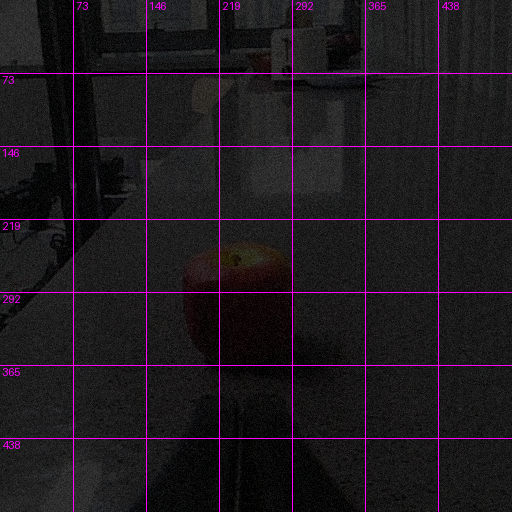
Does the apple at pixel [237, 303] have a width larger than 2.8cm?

yes

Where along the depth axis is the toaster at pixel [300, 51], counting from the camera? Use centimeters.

Roughly 216cm.

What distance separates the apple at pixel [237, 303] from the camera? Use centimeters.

About 41cm.

